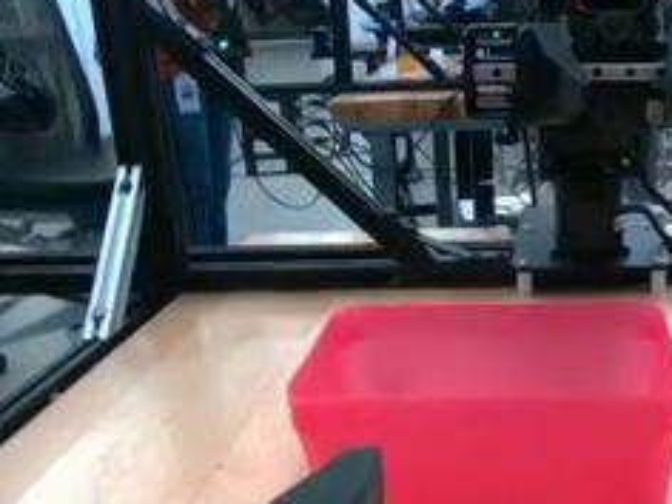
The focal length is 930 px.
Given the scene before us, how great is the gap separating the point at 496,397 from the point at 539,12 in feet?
1.02

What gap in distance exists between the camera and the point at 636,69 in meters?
0.55

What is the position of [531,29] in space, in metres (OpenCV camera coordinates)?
(0.115, -0.129, 0.536)

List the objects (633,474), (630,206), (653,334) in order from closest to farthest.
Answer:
(633,474)
(653,334)
(630,206)

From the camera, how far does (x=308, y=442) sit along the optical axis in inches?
16.72

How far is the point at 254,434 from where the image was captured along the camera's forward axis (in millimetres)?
540

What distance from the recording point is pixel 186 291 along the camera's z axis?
0.82 m

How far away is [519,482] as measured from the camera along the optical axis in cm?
40.7

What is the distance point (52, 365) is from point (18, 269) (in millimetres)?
234

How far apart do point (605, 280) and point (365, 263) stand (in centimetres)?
20.2

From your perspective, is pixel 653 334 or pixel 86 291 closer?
pixel 653 334

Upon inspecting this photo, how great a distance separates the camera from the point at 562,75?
0.52 m

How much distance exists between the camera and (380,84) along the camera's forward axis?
2.28 metres

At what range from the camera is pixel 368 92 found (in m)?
2.23

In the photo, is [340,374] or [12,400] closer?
[340,374]

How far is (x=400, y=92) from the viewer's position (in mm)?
2202

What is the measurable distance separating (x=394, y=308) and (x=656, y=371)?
0.495 feet

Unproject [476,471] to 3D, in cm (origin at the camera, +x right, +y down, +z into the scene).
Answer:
(6.5, 10.0, 41.0)

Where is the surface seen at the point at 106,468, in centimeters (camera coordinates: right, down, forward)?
(-12.1, 11.8, 51.6)

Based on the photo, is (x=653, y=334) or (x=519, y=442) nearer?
(x=519, y=442)

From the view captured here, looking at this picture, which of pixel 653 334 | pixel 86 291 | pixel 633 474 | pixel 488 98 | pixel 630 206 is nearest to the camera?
pixel 633 474

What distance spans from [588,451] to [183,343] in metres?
0.38

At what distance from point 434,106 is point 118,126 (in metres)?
1.39
